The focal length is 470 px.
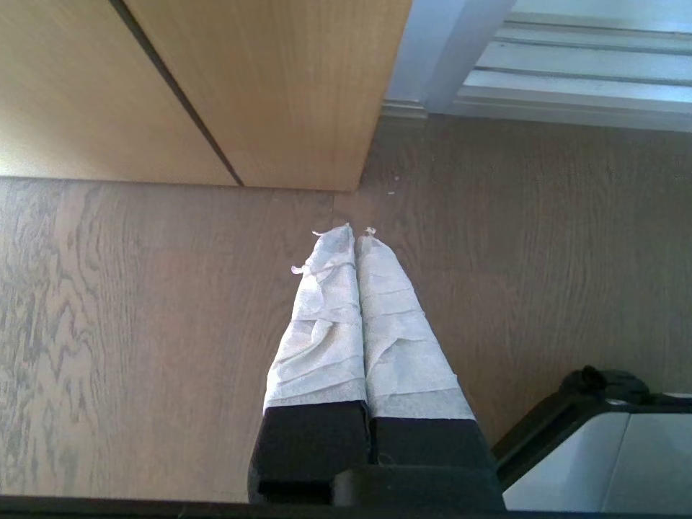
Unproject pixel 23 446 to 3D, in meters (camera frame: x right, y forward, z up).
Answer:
(-0.462, 0.628, -0.268)

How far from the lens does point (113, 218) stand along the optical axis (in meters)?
0.661

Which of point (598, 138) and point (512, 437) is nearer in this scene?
point (512, 437)

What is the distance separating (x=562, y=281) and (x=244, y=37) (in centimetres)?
57.9

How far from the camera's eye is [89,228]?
657 mm

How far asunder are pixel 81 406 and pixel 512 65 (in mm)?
758

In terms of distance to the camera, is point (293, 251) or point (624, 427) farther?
point (293, 251)

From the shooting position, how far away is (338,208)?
2.259 ft

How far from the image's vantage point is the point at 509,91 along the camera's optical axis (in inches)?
25.70

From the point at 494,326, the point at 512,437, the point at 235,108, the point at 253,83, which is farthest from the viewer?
the point at 494,326

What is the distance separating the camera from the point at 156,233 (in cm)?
66.4

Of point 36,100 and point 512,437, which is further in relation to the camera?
point 512,437

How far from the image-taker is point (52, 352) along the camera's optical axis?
25.27 inches

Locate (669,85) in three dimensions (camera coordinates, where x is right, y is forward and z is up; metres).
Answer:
(0.423, 0.657, 0.229)

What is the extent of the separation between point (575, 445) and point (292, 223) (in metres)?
0.439

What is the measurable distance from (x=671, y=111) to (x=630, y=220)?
0.152 meters

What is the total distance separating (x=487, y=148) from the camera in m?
0.711

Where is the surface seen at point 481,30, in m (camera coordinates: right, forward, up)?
(0.137, 0.497, 0.235)

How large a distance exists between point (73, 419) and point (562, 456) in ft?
2.071

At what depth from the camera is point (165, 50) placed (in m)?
0.302

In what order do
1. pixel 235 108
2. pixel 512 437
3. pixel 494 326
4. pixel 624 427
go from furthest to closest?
pixel 494 326, pixel 512 437, pixel 624 427, pixel 235 108

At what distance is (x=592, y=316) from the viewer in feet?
2.289

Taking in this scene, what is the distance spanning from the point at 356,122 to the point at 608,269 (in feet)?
1.574
